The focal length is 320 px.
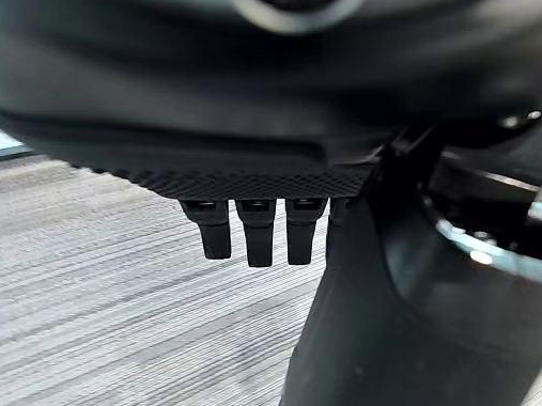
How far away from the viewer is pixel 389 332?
0.059 metres

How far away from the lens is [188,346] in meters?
0.540

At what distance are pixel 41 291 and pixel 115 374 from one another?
0.182 m

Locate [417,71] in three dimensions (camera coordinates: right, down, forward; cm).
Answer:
(2.2, -2.0, 5.0)

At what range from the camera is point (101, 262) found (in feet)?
1.846

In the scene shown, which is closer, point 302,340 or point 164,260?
point 302,340

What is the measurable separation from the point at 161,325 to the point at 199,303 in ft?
0.229

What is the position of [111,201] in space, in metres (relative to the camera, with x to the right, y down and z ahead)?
(-0.293, -0.001, 0.611)

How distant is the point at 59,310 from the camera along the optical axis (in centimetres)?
52.2

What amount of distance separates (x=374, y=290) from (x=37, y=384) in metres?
0.615

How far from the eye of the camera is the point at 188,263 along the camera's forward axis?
23.42 inches

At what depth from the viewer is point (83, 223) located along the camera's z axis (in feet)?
1.911

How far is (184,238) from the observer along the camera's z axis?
0.611 meters

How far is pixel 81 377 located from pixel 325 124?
602 mm

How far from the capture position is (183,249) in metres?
0.603

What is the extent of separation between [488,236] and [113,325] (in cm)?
59.1

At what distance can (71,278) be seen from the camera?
0.544m

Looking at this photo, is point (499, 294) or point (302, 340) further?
point (302, 340)

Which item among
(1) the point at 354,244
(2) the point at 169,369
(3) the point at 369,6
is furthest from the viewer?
(2) the point at 169,369

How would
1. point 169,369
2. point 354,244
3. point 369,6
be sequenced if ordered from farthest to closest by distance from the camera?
point 169,369
point 354,244
point 369,6

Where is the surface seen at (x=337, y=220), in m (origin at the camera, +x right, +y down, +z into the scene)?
(0.024, 0.007, 0.118)

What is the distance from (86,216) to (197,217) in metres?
0.545
